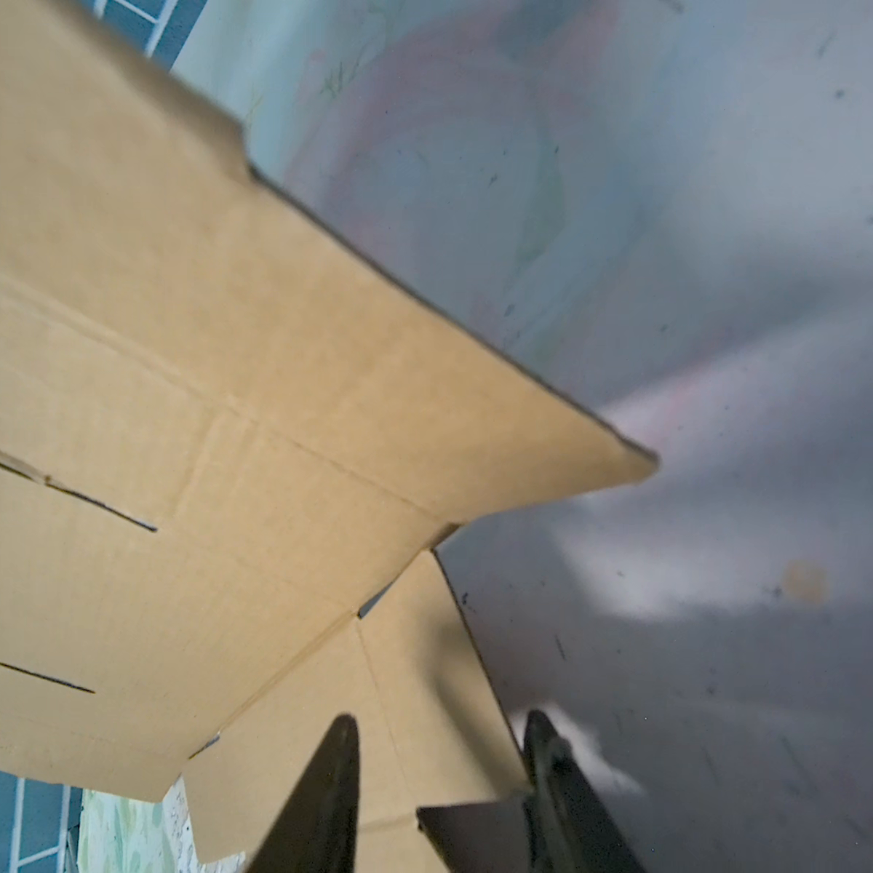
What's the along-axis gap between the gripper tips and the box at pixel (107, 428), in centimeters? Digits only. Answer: 2.1
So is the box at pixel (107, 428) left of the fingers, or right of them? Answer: left
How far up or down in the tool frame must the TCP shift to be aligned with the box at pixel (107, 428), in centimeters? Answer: up 5.1
